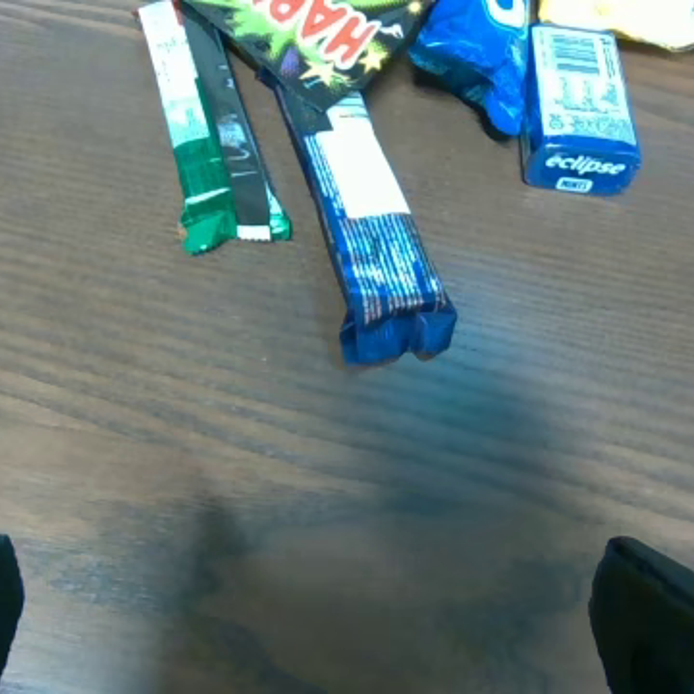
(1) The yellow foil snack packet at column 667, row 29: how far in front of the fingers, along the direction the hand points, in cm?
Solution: About 24.2 cm.
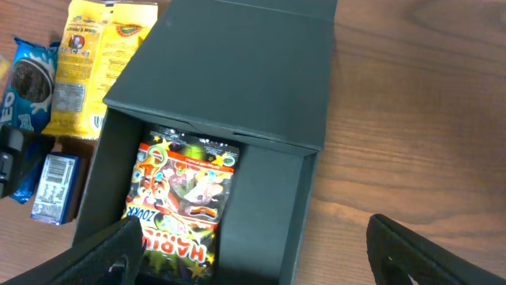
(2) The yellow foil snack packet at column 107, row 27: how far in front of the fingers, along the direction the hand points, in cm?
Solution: About 24.9 cm.
